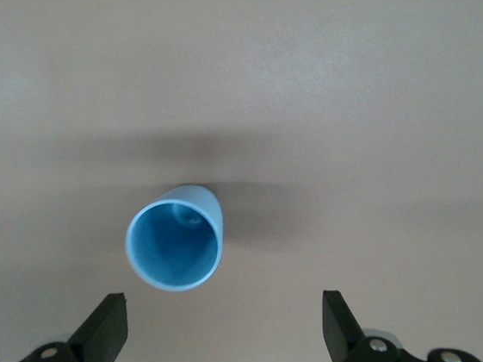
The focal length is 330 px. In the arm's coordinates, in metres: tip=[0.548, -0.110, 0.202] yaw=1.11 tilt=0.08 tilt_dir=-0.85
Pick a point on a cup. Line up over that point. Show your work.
Cup: pixel (176, 236)
Spot straight below the gripper: (240, 194)
Offset right in the image: about -0.069 m
Offset up in the image: about -0.040 m
Image right, in the arm's axes = (cos(yaw), sin(yaw)) = (cos(1.11), sin(1.11)) = (0.445, 0.896)
Image up, in the arm's axes = (-sin(yaw), cos(yaw)) = (-0.896, 0.445)
Move = offset right * image right + offset up * image up = -0.069 * (0.445, 0.896) + (-0.040) * (-0.896, 0.445) = (0.005, -0.080) m
Goal = tip + move = (0.548, -0.110) + (0.005, -0.080) = (0.553, -0.190) m
Length of the move = sqrt(0.005^2 + (-0.080)^2) = 0.080 m
Lined up before the move (within 0.02 m)? 0.080 >= 0.02, so no
